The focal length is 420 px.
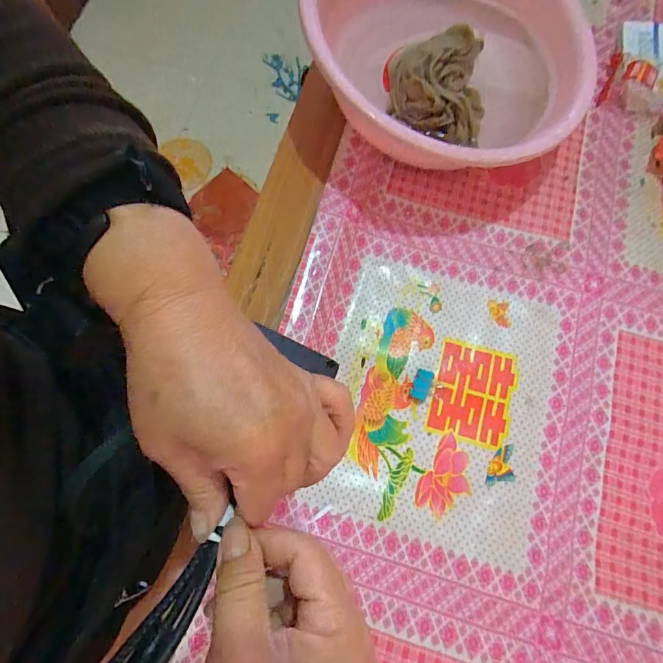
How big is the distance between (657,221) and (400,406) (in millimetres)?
403

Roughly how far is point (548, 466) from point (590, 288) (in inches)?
8.46

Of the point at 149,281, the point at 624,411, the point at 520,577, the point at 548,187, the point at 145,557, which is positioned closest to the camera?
the point at 149,281

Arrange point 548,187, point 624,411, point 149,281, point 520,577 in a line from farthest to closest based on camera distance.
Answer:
point 548,187, point 624,411, point 520,577, point 149,281

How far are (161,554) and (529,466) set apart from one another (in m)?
0.36

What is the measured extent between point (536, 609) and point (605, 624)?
65 mm

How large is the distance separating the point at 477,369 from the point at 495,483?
12.0 centimetres

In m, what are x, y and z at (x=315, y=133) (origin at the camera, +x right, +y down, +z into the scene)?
(-0.019, -0.237, 0.505)

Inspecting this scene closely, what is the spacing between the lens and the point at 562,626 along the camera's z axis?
403mm

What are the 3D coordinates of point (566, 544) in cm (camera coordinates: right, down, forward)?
(23.5, 21.3, 42.2)

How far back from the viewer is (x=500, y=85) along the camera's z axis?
0.61 metres

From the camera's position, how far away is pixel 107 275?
6.60 inches

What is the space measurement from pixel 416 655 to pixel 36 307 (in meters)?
0.43

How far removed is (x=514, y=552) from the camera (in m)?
0.42

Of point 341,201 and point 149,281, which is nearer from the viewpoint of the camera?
point 149,281

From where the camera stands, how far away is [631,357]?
18.77 inches

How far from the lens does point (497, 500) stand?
43.4 centimetres

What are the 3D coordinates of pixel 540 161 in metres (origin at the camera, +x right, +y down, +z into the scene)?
(0.275, -0.223, 0.553)

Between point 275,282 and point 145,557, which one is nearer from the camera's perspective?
point 145,557

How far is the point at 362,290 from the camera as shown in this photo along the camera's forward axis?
1.626ft

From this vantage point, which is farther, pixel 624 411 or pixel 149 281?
pixel 624 411

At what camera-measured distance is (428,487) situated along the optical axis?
17.27 inches

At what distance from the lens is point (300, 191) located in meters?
0.50
